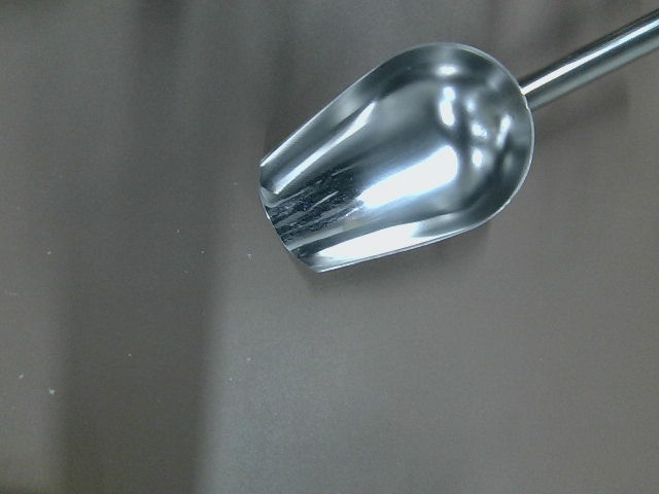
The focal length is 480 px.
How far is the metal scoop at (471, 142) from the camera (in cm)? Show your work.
True span ≈ 9.0 cm
Endpoints: (439, 44), (496, 214)
Span in pixels = √((496 − 439)² + (214 − 44)²) = 179 px
Depth = focal length × true span / span in pixels = 480 × 9.0 / 179 = 24.1 cm
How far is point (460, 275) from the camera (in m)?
0.287
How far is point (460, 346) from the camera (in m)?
0.291
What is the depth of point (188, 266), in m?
0.278
